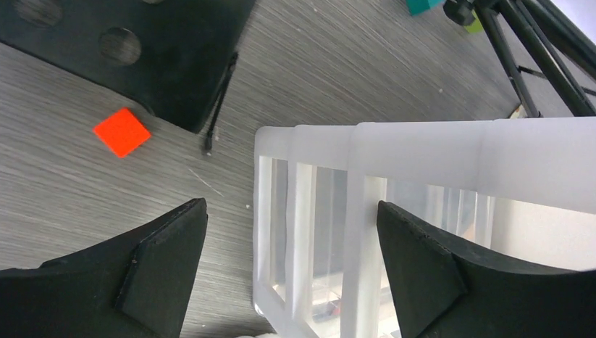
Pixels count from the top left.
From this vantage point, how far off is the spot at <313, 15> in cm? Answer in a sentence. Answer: The spot at <313, 15> sits 28.3 cm from the camera.
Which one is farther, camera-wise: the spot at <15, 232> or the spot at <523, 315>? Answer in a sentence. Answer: Measured from the camera, the farther of the spot at <15, 232> and the spot at <523, 315> is the spot at <15, 232>.
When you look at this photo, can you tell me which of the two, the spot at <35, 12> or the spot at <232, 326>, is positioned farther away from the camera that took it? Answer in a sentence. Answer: Checking the spot at <35, 12> against the spot at <232, 326>, the farther from the camera turns out to be the spot at <232, 326>.
